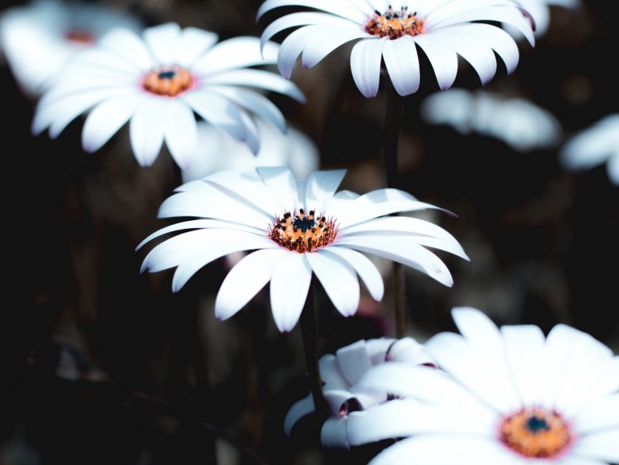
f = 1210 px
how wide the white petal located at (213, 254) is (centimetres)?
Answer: 0.6 centimeters
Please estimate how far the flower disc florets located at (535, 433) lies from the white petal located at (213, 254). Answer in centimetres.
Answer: 6.9 centimeters
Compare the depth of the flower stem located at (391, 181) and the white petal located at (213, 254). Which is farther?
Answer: the flower stem
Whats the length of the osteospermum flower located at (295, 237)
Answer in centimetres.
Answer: 6.4 centimeters
